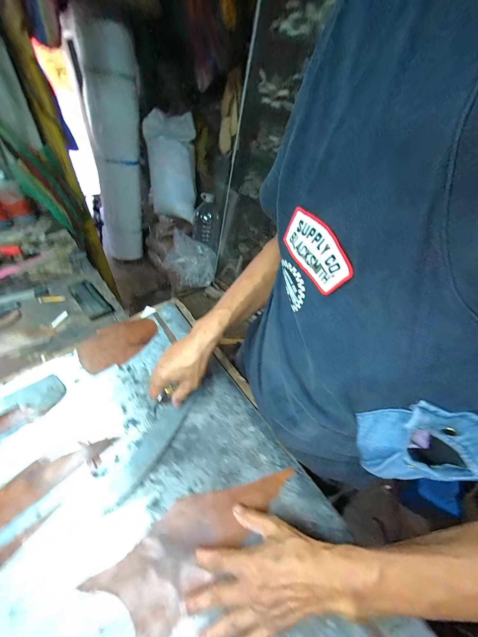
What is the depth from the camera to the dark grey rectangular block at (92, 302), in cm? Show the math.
Edges: (74, 284), (104, 316)
Actual size across the view: about 10.9 cm
Size in pixels = sqrt((104 - 74)^2 + (316 - 284)^2) = 44 px
Focal length: about 240 px
Distance = focal length * actual size / size in pixels = 240 * 10.9 / 44 = 59.5 cm
